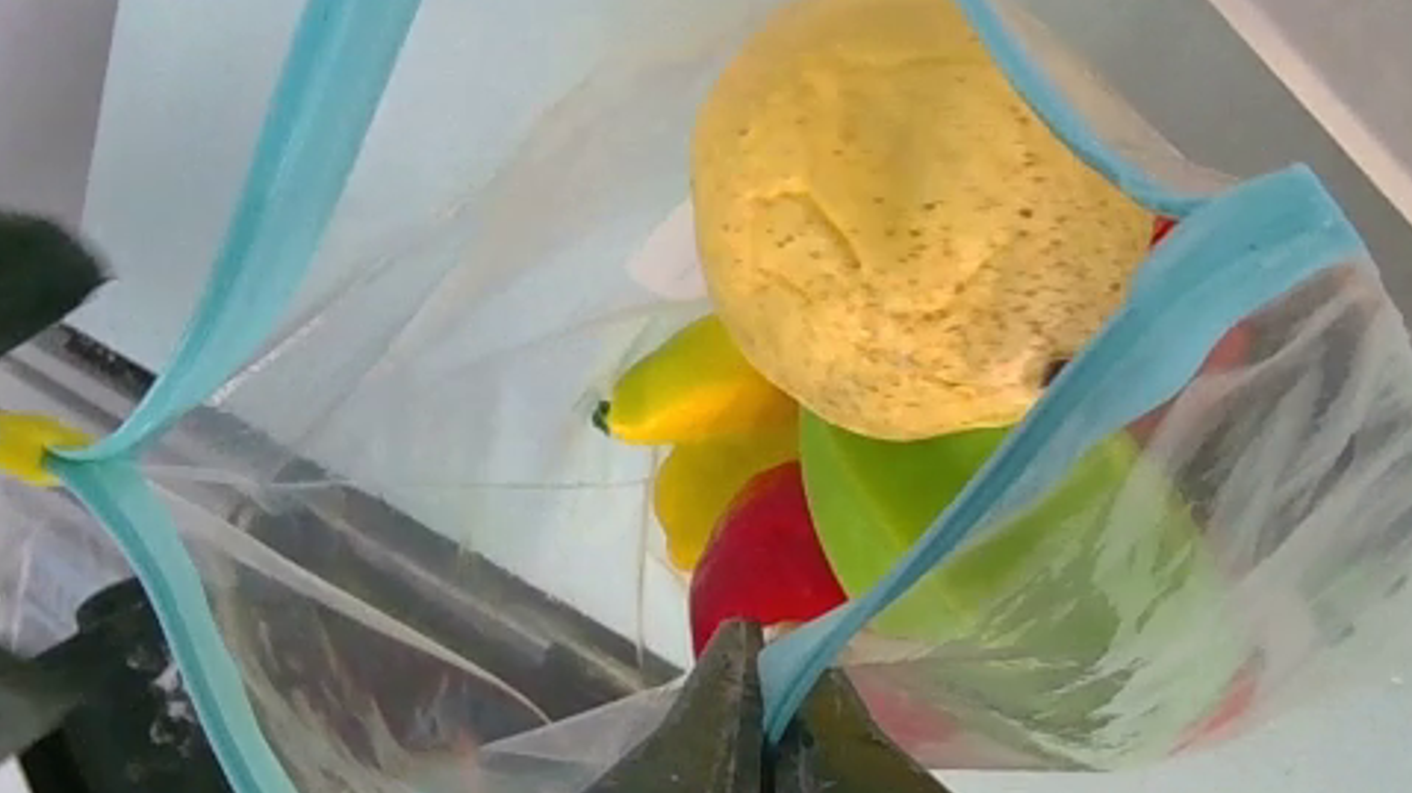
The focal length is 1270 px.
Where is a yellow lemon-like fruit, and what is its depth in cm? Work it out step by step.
Pixel: (918, 246)
Opposite edges: (747, 354), (1021, 99)
Span in the image = √((1021 - 747)² + (354 - 99)²) = 374 px
Real span ≈ 5.4 cm
Depth = focal length × real span / span in the image = 1270 × 5.4 / 374 = 18.3 cm
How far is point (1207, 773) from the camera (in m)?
0.350
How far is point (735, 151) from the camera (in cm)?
18.7
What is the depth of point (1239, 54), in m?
0.331
